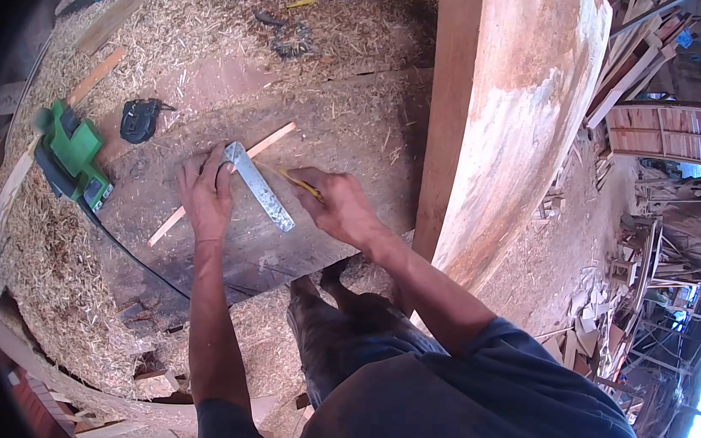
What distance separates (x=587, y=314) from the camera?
6.963 feet

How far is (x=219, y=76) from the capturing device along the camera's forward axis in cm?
40.1

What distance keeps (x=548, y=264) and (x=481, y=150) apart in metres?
2.25

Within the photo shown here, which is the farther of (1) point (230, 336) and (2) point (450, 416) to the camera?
(1) point (230, 336)

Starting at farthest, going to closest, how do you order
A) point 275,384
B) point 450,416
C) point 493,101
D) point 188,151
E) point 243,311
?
point 275,384 → point 243,311 → point 188,151 → point 493,101 → point 450,416

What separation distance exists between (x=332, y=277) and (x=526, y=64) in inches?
47.30

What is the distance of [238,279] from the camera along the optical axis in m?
0.48

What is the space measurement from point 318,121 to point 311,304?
0.59 metres

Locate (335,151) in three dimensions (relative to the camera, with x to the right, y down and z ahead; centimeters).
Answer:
(-3.0, -12.9, 48.6)

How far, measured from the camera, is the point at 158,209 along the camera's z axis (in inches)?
15.59

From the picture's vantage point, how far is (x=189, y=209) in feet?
1.19

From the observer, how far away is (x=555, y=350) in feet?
6.39

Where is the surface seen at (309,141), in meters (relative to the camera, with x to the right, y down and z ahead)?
(-0.078, -0.144, 0.467)

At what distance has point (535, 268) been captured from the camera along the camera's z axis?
178.4cm

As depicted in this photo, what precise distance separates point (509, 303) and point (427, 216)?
1854 mm

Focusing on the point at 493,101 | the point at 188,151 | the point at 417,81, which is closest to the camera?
the point at 493,101

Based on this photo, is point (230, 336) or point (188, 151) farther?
point (188, 151)

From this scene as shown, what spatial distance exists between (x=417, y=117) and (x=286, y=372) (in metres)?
1.46

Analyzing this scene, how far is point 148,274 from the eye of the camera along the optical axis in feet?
1.33

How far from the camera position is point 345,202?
0.34 metres

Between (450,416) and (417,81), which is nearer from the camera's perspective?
(450,416)

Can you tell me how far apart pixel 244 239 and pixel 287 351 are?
1.09 metres

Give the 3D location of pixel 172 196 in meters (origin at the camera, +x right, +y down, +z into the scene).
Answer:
(-0.339, -0.044, 0.405)
